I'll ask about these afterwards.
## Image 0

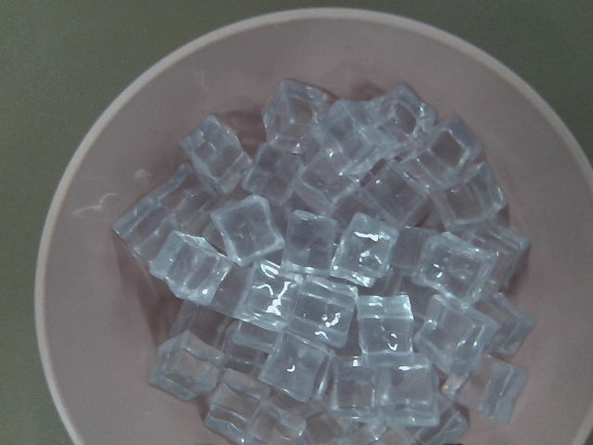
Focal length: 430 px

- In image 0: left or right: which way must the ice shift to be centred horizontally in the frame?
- Left
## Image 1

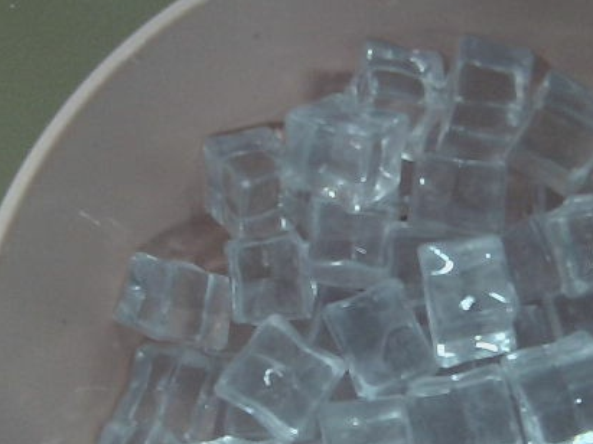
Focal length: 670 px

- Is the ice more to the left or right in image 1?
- Left
